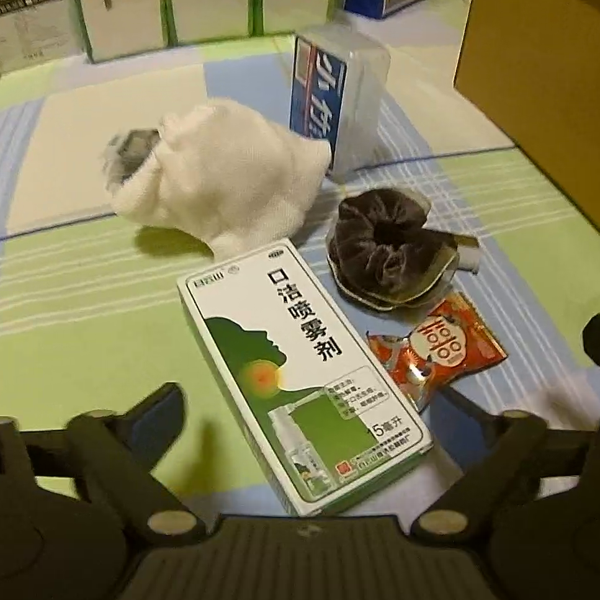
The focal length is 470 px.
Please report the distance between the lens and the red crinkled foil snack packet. I'd estimate 19.6 cm.
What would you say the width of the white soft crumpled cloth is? Roughly 7.2 cm.
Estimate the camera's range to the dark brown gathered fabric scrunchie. 21.3 cm or so.
